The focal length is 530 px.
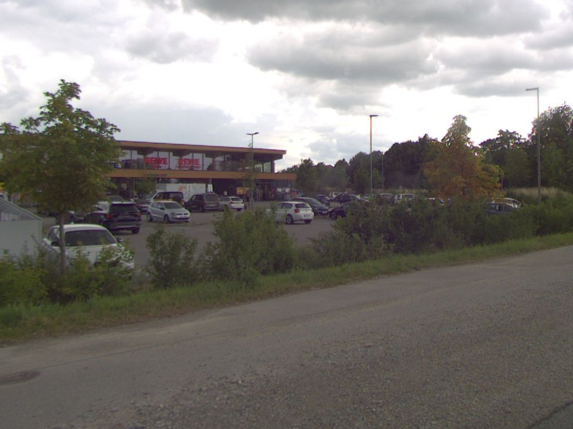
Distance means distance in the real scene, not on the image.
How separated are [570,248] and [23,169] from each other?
12.1 m

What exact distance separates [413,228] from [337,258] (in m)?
2.92

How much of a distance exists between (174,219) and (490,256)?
2806 cm

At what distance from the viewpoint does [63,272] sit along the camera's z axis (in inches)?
452

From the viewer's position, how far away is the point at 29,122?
1150 centimetres

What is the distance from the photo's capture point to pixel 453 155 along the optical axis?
20.2 m

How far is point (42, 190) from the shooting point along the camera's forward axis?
449 inches

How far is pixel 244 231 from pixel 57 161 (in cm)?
398

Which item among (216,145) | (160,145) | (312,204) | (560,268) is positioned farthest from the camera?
(216,145)

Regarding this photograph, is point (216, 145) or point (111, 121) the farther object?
point (216, 145)

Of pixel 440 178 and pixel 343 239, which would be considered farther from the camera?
pixel 440 178

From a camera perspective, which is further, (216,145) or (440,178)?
(216,145)

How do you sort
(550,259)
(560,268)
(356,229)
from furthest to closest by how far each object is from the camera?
(356,229), (550,259), (560,268)

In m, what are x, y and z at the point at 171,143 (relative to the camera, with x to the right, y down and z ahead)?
(-16.06, -9.61, 75.84)

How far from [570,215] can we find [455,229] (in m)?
6.56

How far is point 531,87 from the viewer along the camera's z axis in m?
31.6

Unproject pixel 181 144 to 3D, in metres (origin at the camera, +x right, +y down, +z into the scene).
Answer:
(-14.79, -9.71, 76.80)

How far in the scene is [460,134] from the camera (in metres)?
20.4

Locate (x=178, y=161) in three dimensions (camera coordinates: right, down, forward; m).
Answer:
(-13.86, -6.68, 69.99)

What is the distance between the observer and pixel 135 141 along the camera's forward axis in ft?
239

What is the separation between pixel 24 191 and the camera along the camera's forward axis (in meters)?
12.3

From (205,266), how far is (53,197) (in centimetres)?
377

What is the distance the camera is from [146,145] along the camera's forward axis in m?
73.7
